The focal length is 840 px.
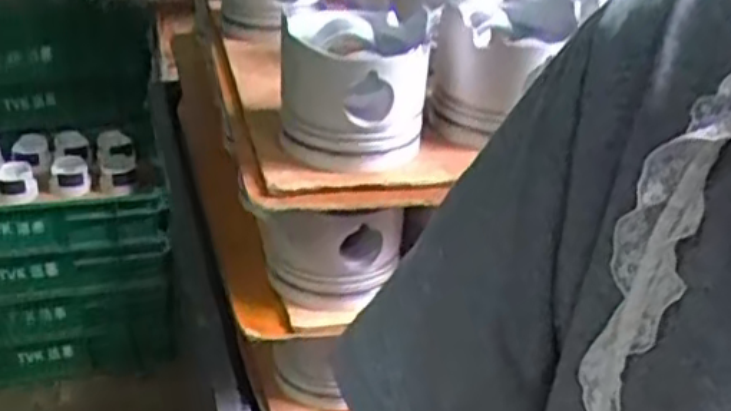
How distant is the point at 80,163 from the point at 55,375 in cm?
41.9

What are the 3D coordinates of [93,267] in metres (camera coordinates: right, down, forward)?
(-0.487, 0.110, 1.489)

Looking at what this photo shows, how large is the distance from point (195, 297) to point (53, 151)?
2.008 ft

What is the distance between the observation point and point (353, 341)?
0.351m

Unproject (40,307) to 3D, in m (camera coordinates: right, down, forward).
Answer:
(-0.585, 0.183, 1.494)

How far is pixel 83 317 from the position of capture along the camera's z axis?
1.546m

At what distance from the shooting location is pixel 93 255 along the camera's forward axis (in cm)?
147.9

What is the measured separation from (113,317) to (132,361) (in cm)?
13.7

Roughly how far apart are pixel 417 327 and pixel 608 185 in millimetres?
103

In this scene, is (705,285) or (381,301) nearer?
(705,285)

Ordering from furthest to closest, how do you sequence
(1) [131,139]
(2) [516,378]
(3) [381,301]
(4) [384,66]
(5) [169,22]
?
(1) [131,139]
(5) [169,22]
(4) [384,66]
(3) [381,301]
(2) [516,378]

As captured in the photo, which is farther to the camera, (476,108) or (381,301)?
(476,108)

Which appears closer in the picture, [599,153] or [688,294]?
[688,294]

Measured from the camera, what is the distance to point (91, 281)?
1.507 meters

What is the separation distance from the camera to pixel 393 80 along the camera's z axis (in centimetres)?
48.3

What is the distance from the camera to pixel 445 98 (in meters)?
0.539

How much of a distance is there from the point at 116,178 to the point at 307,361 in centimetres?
95.3

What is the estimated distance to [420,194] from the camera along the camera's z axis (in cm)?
49.5

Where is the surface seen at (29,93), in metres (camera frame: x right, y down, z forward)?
(-0.627, -0.209, 1.550)

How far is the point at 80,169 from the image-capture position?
148.1 cm

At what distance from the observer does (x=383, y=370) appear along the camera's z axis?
1.087 feet

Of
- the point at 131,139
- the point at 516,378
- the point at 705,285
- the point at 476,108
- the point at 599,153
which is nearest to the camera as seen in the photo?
the point at 705,285

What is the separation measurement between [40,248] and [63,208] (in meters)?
0.092
